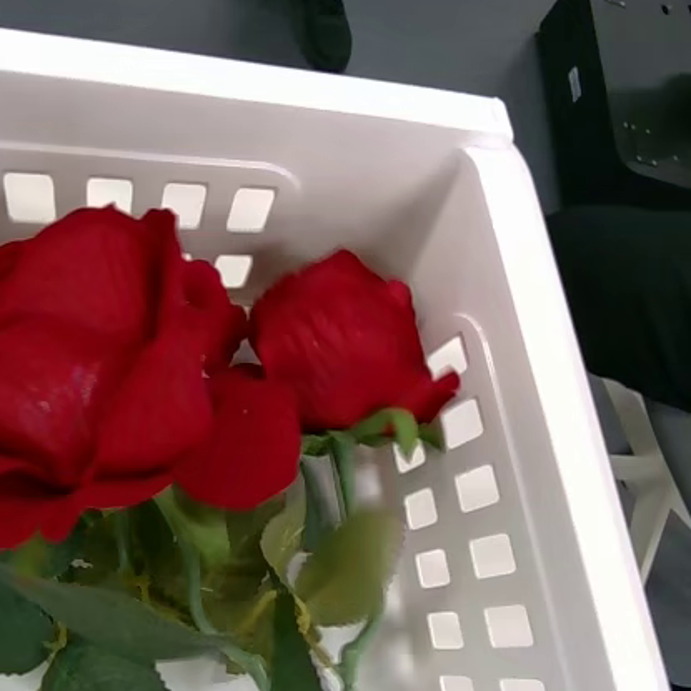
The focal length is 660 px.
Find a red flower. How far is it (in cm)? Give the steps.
Pixel: (342, 343)
Edges: (302, 270), (380, 408)
Apparent span = √((380 - 302)² + (408 - 270)²) = 159 px
Real span ≈ 4.6 cm
Depth = focal length · real span / apparent span = 660 · 4.6 / 159 = 19.1 cm
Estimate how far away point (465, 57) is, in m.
1.56
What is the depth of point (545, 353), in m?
0.22
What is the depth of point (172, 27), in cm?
131.9
